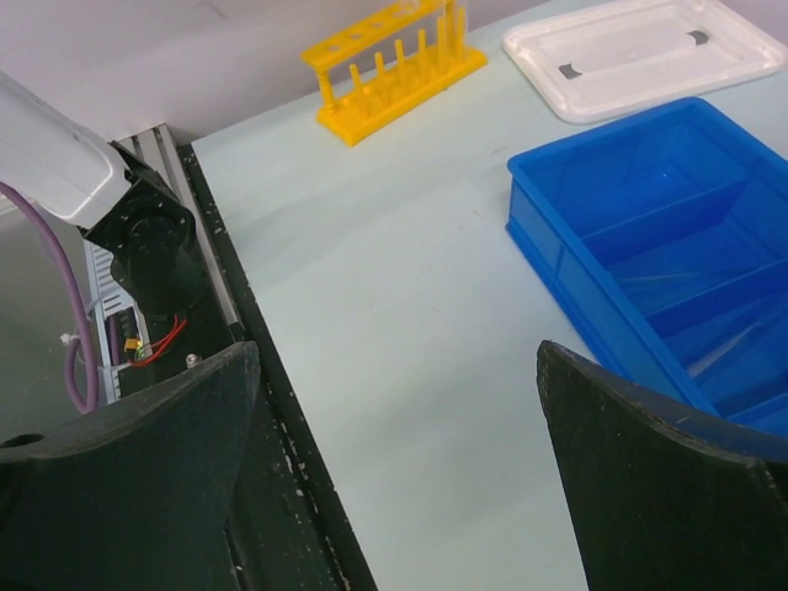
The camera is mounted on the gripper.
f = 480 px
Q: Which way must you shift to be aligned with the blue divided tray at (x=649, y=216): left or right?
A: right
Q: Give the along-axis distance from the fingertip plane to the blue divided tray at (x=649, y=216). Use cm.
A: about 22.4 centimeters
